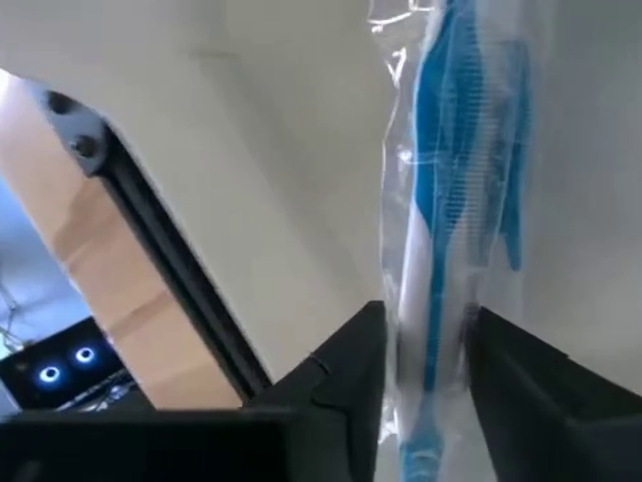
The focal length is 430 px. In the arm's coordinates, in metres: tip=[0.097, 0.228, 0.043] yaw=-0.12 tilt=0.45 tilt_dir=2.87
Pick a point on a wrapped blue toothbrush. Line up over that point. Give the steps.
Wrapped blue toothbrush: pixel (447, 176)
Spot straight below the gripper: (425, 320)
Offset right in the picture ≈ 0.008 m
Offset up in the picture ≈ 0.038 m
Picture right, in the arm's axes = (cos(yaw), sin(yaw)) = (cos(-0.12), sin(-0.12)) = (0.993, -0.120)
Picture up, in the arm's axes = (-sin(yaw), cos(yaw)) = (0.120, 0.993)
Move = offset right * picture right + offset up * picture up = 0.008 * (0.993, -0.120) + 0.038 * (0.120, 0.993) = (0.013, 0.037) m
Target = tip + move = (0.097, 0.228) + (0.013, 0.037) = (0.110, 0.265) m
Distance to move = sqrt(0.013^2 + 0.037^2) = 0.039 m
Lined up to begin with (within 0.02 m)? 0.039 >= 0.02, so no
